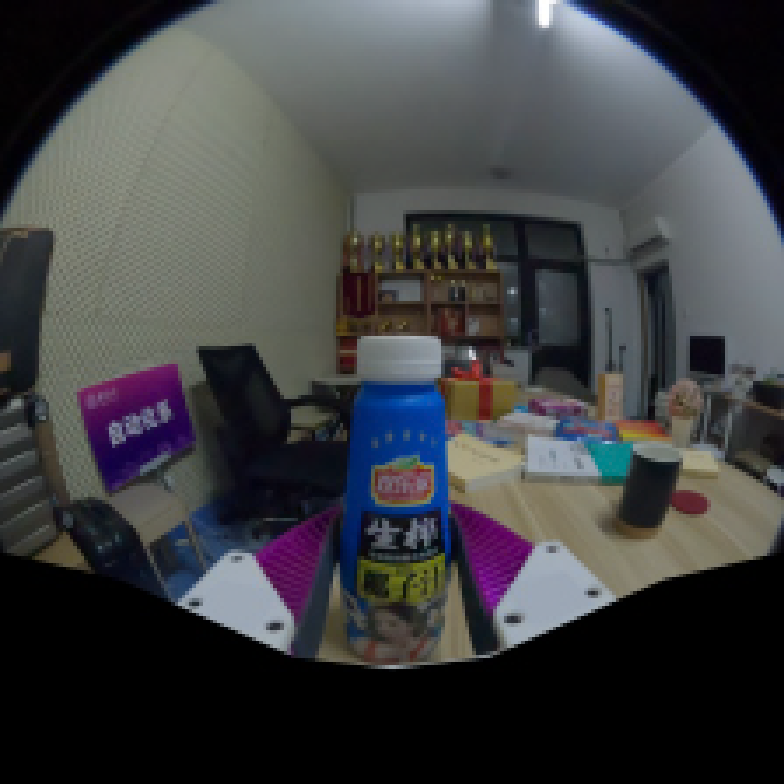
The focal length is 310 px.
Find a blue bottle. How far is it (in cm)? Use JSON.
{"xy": [397, 547], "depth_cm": 10.4}
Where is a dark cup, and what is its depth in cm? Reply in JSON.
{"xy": [645, 467], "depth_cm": 24.3}
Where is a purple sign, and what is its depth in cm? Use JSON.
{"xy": [134, 421], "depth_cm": 87.7}
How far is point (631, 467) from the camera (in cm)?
27.2
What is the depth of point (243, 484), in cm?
125.8
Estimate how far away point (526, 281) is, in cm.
328.9
